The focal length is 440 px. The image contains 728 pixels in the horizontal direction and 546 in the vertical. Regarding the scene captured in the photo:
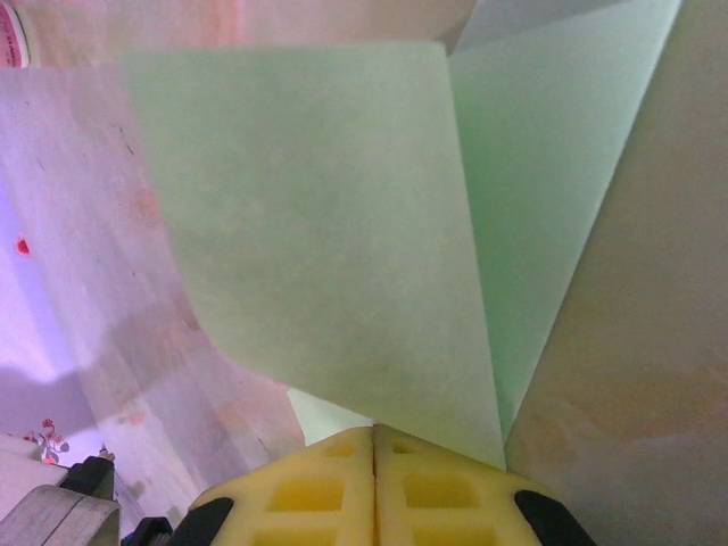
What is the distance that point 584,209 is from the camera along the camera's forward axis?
0.166ft

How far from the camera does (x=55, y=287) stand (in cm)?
44.9

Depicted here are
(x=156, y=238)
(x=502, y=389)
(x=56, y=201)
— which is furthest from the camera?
(x=56, y=201)

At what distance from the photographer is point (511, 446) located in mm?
69

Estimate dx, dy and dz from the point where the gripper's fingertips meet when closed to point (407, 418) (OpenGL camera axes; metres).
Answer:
(0.006, 0.010, 0.013)

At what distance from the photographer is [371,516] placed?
60mm

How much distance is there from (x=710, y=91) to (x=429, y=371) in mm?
50

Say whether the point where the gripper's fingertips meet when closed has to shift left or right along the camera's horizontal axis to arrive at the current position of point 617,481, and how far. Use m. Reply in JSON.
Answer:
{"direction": "right", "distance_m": 0.031}

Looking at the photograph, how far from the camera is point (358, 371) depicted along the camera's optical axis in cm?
8.0

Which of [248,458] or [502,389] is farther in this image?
[248,458]

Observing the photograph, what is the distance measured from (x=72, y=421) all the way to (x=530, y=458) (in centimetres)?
75.2

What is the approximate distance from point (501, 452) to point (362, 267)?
0.122 ft

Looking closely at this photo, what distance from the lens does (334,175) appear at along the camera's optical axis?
0.07 metres

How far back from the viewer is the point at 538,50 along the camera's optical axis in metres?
0.05

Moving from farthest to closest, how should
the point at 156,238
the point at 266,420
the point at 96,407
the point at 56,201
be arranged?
1. the point at 96,407
2. the point at 56,201
3. the point at 156,238
4. the point at 266,420

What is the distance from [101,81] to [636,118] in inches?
6.83

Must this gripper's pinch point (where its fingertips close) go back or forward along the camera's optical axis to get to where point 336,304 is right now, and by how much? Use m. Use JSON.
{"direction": "back", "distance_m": 0.017}

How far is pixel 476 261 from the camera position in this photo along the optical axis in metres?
0.06

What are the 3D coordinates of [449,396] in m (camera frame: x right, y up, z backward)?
(0.013, -0.020, -0.072)

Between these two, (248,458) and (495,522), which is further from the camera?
(248,458)

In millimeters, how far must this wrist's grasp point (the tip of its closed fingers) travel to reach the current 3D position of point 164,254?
112

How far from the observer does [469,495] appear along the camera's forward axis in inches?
2.68

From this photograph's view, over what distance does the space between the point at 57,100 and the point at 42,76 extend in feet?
0.06

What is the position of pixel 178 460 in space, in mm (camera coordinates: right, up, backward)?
(-111, -109, -257)

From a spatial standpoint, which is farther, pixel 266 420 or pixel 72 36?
pixel 72 36

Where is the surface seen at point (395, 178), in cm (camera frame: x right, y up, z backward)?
(0.4, 1.3, -6.2)
